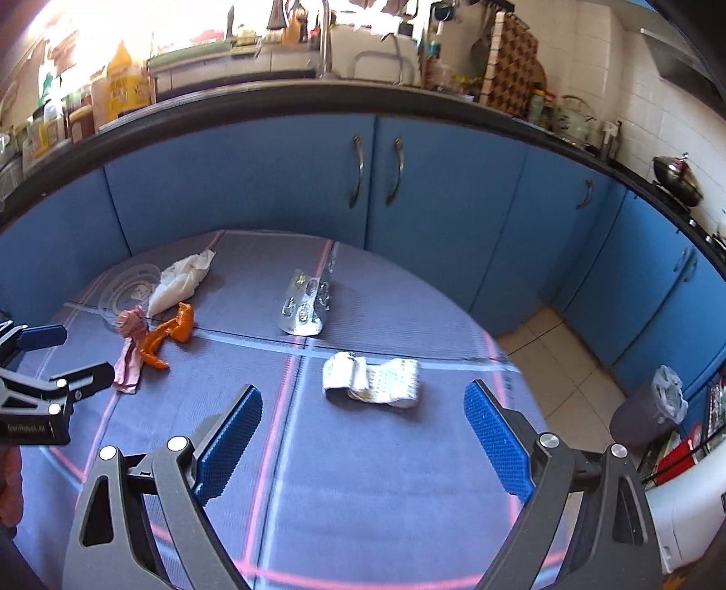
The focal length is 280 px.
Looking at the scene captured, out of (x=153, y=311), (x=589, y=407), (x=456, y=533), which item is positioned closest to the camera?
(x=456, y=533)

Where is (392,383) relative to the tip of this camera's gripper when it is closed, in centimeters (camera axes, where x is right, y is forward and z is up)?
(1.9, 5.3, -1.3)

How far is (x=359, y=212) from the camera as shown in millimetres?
423

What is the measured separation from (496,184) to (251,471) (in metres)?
0.614

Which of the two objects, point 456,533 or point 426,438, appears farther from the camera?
point 426,438

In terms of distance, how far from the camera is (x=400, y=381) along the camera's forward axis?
0.589 feet

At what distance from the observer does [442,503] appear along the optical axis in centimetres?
13.6

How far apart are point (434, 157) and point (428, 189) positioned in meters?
0.061

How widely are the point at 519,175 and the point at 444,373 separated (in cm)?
53.8

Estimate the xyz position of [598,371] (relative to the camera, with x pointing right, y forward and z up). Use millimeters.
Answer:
(1109, 938, -295)

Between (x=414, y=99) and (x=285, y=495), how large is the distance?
0.475 meters

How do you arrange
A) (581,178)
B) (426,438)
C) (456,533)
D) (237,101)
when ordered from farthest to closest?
(581,178)
(237,101)
(426,438)
(456,533)

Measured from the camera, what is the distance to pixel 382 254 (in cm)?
50.6

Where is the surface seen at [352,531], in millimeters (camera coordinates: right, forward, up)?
(-6, 123, -128)

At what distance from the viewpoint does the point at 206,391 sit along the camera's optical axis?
17.7 centimetres

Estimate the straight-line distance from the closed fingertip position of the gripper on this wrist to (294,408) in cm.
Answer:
7.5

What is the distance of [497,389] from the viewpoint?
0.640ft

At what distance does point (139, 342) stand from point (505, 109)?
121.7cm

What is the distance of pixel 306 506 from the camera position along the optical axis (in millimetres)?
132

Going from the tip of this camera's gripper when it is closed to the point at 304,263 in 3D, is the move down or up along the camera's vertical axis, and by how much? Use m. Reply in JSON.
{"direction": "up", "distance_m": 0.085}

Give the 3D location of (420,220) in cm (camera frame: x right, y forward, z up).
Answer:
(10.6, 48.7, 16.1)

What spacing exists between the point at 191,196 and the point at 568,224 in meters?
1.000

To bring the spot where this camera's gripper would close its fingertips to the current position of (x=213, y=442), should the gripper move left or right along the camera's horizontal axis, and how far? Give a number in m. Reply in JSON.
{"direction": "left", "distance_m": 0.047}

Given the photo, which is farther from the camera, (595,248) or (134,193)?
(595,248)

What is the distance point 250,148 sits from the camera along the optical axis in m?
0.285

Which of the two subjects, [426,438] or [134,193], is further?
[134,193]

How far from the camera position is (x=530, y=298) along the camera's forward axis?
0.949 m
